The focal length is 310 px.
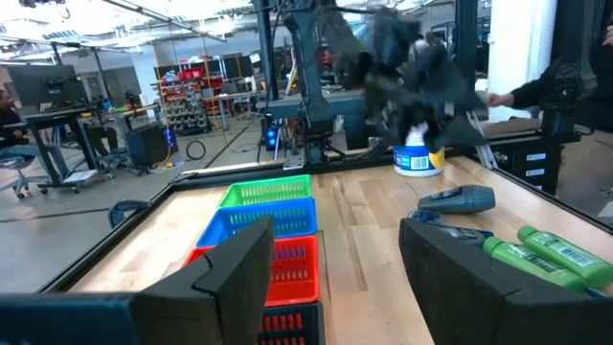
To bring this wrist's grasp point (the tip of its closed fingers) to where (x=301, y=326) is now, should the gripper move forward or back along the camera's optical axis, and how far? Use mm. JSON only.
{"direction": "forward", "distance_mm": 167}

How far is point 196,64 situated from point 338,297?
4.499 metres

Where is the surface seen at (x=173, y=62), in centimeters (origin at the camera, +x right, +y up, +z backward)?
(-184.1, 153.4, -419.3)

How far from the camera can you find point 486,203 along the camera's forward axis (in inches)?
18.82

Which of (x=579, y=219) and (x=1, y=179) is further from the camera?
(x=1, y=179)

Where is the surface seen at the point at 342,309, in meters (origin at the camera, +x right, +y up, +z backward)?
(0.038, -0.153, -0.355)

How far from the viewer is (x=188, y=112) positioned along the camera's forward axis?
167.10 inches

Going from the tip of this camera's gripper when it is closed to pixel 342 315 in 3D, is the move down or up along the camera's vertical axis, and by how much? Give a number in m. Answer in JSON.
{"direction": "down", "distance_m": 0.138}

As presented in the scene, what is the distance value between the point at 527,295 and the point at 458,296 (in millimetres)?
17

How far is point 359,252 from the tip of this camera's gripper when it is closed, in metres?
0.347

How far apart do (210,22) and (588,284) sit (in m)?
4.623

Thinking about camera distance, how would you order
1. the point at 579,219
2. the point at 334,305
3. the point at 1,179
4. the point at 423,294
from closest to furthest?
the point at 423,294, the point at 334,305, the point at 579,219, the point at 1,179

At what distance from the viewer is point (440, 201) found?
19.73 inches

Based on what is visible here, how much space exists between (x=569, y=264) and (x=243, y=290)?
386 mm

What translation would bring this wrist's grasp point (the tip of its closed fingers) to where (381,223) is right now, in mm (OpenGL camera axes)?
(109, -60, -399)

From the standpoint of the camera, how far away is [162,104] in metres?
4.181

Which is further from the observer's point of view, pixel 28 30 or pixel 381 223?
pixel 28 30

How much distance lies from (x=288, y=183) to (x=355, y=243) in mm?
175

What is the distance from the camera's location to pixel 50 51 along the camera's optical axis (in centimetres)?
394.5

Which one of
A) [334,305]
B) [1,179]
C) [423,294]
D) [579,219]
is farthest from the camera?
[1,179]

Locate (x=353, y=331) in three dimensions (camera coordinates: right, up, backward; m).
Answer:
(0.046, -0.161, -0.320)

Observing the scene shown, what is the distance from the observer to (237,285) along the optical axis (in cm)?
6.9

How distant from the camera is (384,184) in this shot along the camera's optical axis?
64.5 cm

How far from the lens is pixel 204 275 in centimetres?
6.5

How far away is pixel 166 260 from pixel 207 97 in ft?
13.486

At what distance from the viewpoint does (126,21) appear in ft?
12.979

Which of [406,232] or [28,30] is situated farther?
[28,30]
